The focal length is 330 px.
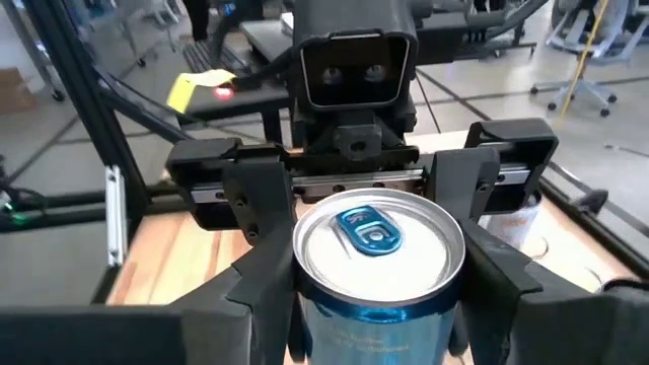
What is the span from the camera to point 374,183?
0.534 feet

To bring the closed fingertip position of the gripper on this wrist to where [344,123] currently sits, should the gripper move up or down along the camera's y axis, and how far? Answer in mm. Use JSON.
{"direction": "up", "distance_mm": 48}

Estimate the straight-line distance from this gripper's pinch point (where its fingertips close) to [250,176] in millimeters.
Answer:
64

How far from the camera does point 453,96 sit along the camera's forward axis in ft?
10.637

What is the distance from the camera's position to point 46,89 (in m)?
3.393

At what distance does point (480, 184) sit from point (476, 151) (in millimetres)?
15

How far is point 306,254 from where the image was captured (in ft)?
0.291

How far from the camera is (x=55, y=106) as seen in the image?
10.513 ft

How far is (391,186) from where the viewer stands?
164mm

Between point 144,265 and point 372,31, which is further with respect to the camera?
point 144,265

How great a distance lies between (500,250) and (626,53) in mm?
3592

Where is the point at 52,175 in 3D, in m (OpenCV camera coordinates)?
(-1.865, -0.065, 2.201)

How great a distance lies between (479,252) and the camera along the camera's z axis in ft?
0.268

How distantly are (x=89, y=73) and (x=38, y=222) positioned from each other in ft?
1.002

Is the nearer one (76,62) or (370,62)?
(370,62)

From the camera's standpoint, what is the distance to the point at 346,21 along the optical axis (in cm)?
12.8

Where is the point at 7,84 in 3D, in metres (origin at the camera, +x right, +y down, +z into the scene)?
(-2.973, -0.934, 3.033)

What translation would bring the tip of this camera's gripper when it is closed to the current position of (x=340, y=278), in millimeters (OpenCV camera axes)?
(-8, 5, -27)

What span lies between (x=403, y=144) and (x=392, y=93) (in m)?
0.027

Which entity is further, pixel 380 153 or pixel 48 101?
pixel 48 101

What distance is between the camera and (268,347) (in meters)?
0.075

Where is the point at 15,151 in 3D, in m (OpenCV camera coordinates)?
(-2.387, -0.259, 2.493)

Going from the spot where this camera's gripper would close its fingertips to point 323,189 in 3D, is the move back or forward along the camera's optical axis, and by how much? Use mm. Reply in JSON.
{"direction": "forward", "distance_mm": 57}

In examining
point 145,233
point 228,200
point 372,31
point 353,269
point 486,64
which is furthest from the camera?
point 486,64

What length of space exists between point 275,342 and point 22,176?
9.669ft

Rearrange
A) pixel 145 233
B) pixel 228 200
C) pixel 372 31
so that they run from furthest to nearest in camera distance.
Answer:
pixel 145 233, pixel 228 200, pixel 372 31

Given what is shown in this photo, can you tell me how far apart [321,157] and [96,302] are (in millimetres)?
449
